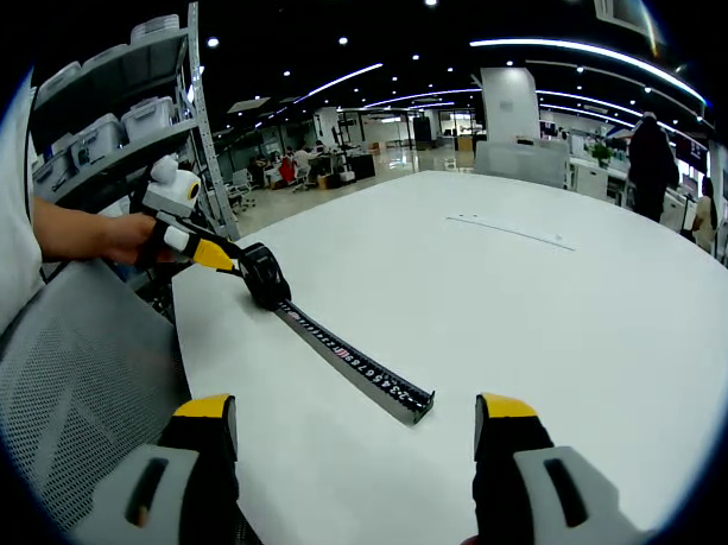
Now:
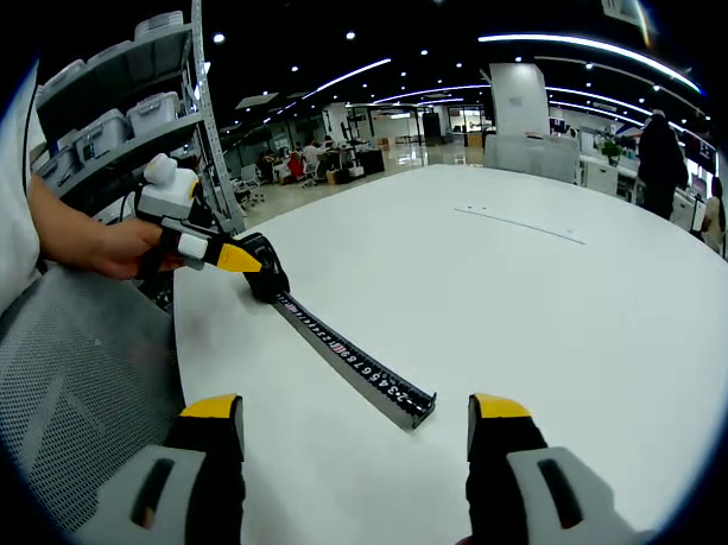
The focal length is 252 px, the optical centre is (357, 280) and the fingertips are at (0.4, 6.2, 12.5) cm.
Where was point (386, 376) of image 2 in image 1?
[388, 378]
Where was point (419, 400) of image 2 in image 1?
[419, 398]
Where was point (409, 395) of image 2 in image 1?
[409, 394]
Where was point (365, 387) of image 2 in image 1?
[369, 388]
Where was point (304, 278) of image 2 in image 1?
[304, 286]
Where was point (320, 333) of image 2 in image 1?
[323, 338]
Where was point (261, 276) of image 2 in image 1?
[264, 285]
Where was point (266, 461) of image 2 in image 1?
[264, 462]
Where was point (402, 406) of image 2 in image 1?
[403, 404]
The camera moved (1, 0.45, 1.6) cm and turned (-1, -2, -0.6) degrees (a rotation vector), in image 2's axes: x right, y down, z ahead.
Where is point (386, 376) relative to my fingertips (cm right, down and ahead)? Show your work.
In image 1: (388, 378)
Lens distortion: small
Corrected for the turn = (388, 378) rotated by (1, 2, 0.6) degrees = (396, 374)
Parallax in x = 396 − 386 = 10 px
Pixels from centre = 396 − 357 = 39 px
Depth = (focal length × move right − pixels from centre × move ahead) / parallax = (252 × 1 − 39 × 1.6) / 10 = (252 − 62.4) / 10 = 189.6 / 10 = 19.0 cm
Right of the camera ≈ 2.3 cm
Down from the camera ≈ 7.7 cm
Offset = (right, down, depth) − fingertips = (2.3, 7.7, 19.0) − (0.4, 6.2, 12.5) = (1.9, 1.5, 6.5) cm
If I closed now, would that point be between the fingertips? no
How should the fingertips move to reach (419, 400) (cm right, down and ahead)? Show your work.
In image 1: (419, 398)
Lens distortion: too large to triangulate
Depth by eye ≈ 16.1 cm
Right of the camera ≈ 4.4 cm
Down from the camera ≈ 8.5 cm
Offset = (right, down, depth) − fingertips = (4.4, 8.5, 16.1) − (0.4, 6.2, 12.5) = (4.0, 2.3, 3.6) cm
If I closed now, would that point be between the fingertips? no
